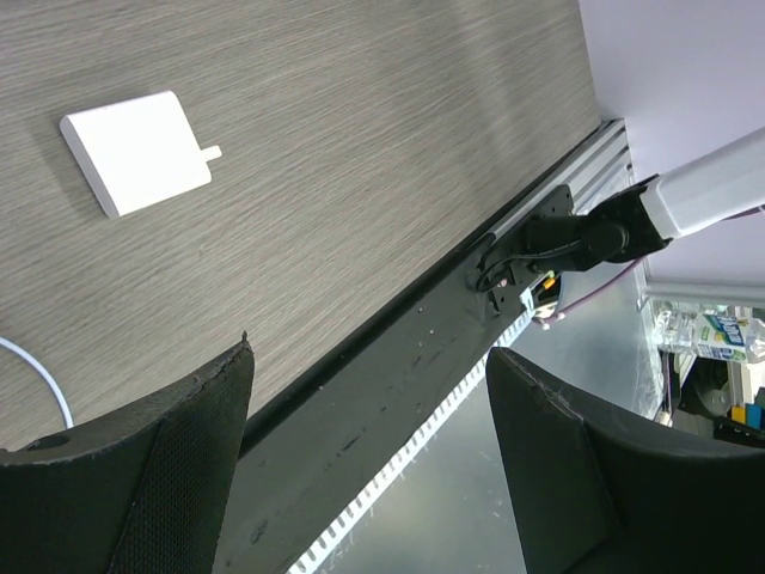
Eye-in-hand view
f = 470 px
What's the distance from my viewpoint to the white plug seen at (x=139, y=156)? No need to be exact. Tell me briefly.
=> The white plug seen at (x=139, y=156) appears at a camera distance of 0.25 metres.
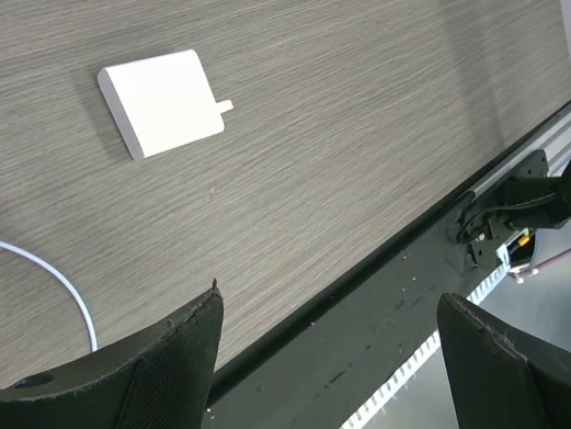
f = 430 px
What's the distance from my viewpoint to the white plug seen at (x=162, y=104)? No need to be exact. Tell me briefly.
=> The white plug seen at (x=162, y=104) appears at a camera distance of 0.26 metres.
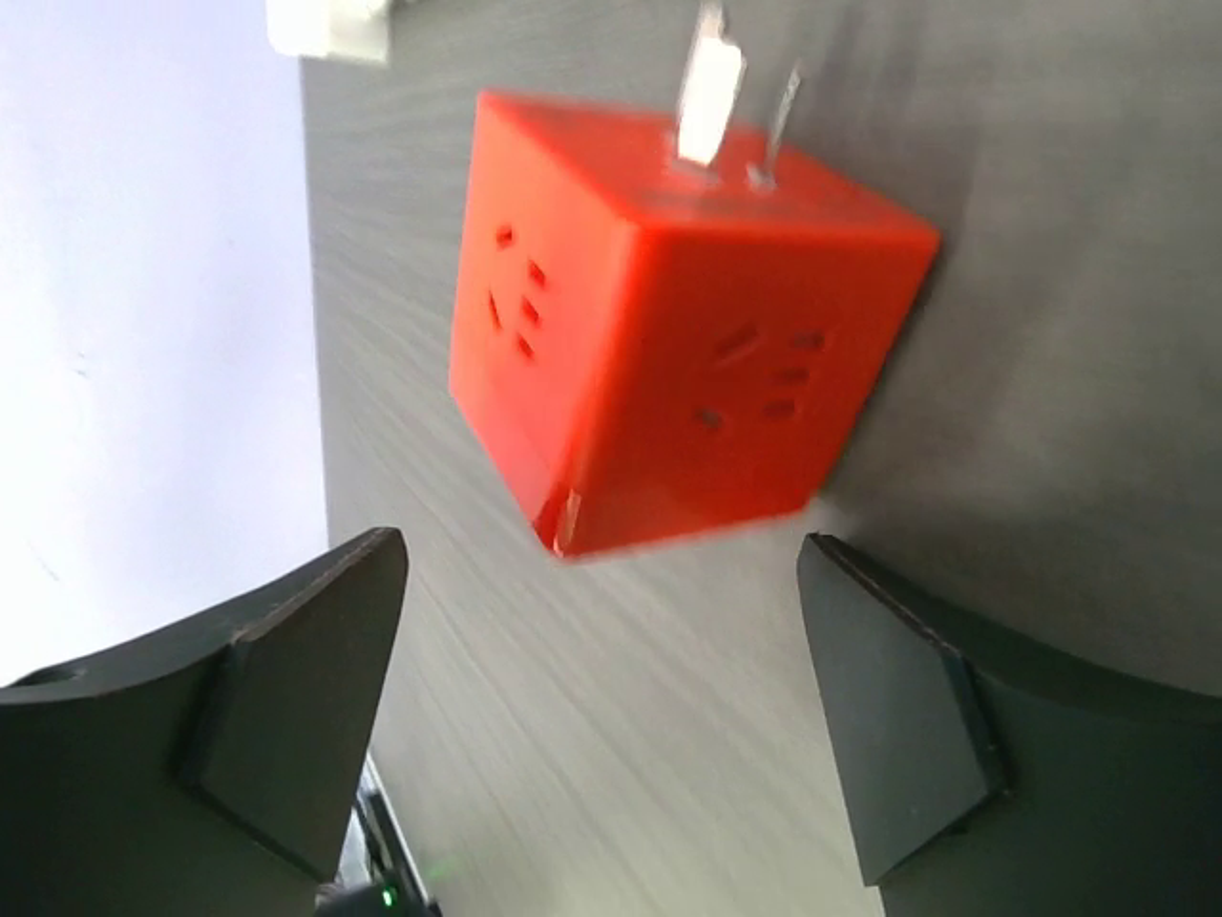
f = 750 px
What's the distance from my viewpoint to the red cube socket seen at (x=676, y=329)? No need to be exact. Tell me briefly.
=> The red cube socket seen at (x=676, y=329) appears at a camera distance of 0.10 metres.
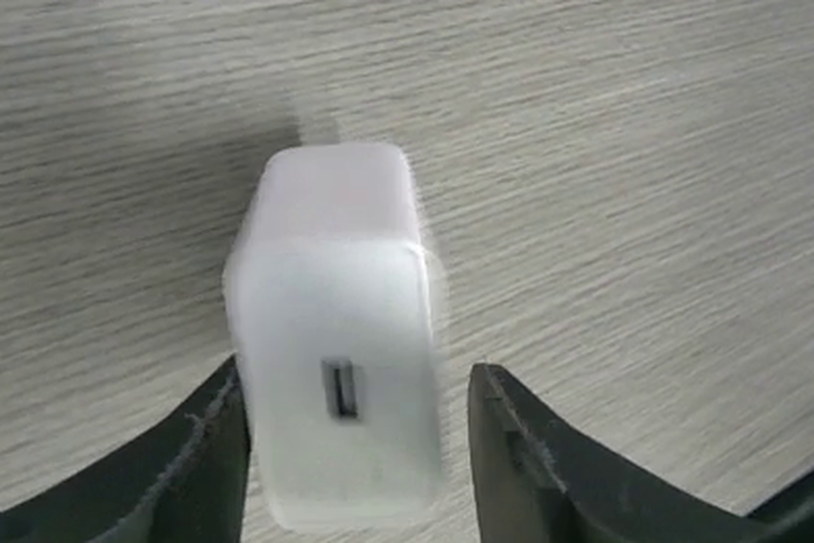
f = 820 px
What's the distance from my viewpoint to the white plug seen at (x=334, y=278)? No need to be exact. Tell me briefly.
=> The white plug seen at (x=334, y=278) appears at a camera distance of 0.12 metres.
